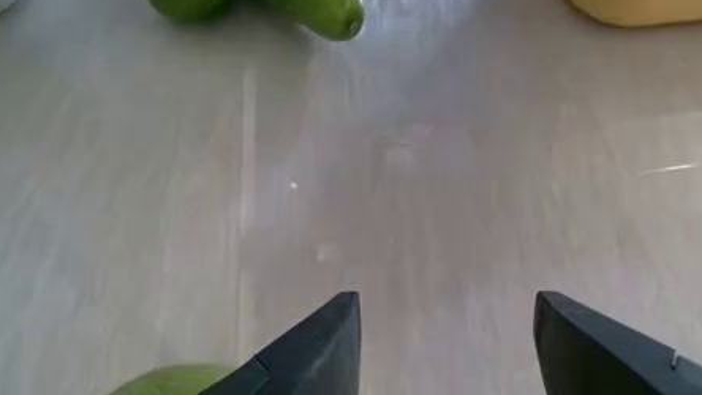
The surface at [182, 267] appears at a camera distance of 188mm.
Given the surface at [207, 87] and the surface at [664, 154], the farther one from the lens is the surface at [207, 87].
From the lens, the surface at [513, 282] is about 174mm away.
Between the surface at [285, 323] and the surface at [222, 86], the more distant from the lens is the surface at [222, 86].
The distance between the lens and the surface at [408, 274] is 179mm.
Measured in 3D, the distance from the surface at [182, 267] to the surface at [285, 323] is 44mm.
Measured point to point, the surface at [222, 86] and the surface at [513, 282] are 159mm apart.
